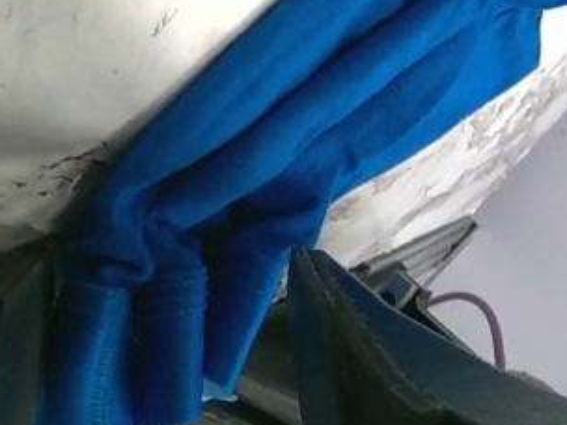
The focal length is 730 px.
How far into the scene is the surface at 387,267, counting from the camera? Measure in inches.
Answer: 22.0
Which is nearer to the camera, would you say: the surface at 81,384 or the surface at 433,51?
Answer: surface at 81,384
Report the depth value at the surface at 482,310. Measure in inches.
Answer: 30.2
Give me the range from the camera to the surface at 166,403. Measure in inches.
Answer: 5.9
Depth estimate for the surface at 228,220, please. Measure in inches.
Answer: 6.7
